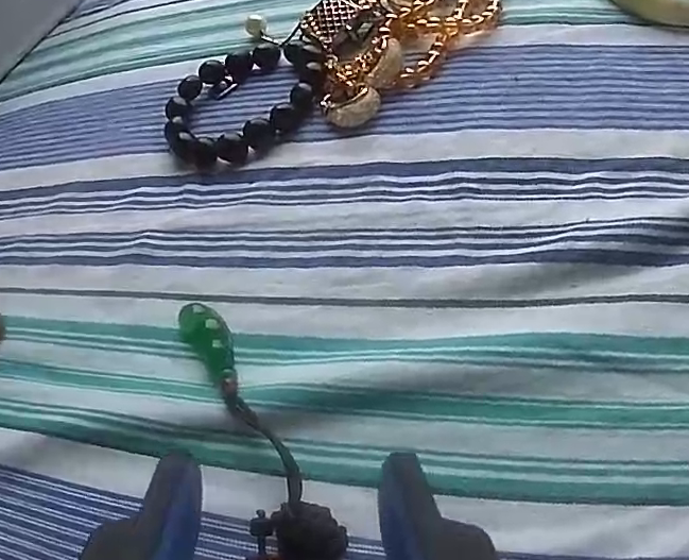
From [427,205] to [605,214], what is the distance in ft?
0.20

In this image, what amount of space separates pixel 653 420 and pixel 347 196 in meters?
0.13

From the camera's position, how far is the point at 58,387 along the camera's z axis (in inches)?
8.46

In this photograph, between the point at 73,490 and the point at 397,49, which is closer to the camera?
the point at 73,490

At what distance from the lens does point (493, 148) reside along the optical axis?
0.743ft

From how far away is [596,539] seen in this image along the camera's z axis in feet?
0.48

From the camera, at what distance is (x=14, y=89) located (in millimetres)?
357

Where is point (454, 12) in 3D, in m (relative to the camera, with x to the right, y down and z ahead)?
(0.051, -0.119, 0.273)

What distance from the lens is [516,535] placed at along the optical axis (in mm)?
152

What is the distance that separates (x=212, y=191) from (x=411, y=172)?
0.258 feet

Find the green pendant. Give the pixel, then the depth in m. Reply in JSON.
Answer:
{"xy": [207, 336], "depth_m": 0.210}

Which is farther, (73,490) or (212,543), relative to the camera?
(73,490)

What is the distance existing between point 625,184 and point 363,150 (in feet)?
0.32

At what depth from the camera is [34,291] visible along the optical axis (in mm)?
248

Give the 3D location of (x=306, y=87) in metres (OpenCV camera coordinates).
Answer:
(-0.015, -0.079, 0.260)

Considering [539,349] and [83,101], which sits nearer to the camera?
[539,349]

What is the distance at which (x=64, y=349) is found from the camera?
0.743 ft

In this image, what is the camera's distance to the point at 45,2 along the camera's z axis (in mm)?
379
